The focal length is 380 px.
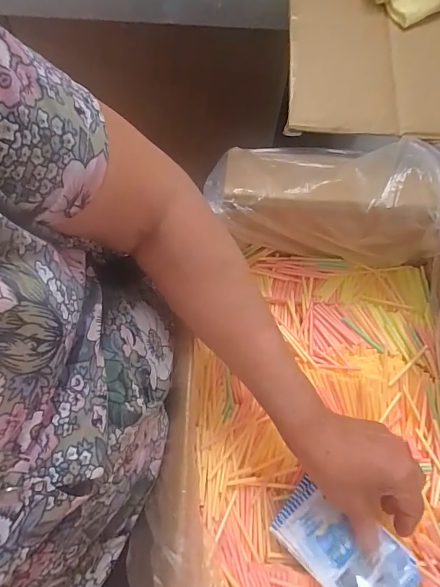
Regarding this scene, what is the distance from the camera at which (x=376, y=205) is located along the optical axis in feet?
1.159

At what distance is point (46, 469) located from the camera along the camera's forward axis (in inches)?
8.60

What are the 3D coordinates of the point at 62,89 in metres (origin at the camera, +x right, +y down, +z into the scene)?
(-0.080, -0.105, 0.189)

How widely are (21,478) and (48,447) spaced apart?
0.018 meters

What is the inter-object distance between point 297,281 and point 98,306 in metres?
0.272

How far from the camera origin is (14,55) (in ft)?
0.545

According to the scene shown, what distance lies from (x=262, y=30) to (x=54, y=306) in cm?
53.1

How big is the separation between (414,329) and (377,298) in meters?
0.052

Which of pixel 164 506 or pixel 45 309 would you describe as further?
pixel 164 506

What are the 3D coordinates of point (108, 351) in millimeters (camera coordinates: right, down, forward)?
(-78, 40, 269)

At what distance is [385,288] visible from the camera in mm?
459

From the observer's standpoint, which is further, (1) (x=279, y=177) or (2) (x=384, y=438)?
(1) (x=279, y=177)

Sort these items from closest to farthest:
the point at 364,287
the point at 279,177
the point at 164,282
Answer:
the point at 164,282 < the point at 279,177 < the point at 364,287

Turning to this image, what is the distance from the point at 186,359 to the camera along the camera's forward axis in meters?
0.319

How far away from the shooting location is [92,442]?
0.767 ft

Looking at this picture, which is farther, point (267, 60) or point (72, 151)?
point (267, 60)

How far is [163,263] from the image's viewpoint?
265 millimetres

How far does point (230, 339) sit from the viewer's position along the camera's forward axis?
0.928ft

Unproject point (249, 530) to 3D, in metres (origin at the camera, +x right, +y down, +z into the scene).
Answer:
(0.028, 0.225, 0.375)

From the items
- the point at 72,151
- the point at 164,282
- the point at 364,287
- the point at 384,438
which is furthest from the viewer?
the point at 364,287

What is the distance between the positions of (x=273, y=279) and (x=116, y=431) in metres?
0.259

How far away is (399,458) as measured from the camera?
0.999 feet

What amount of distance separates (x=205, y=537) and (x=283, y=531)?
75mm
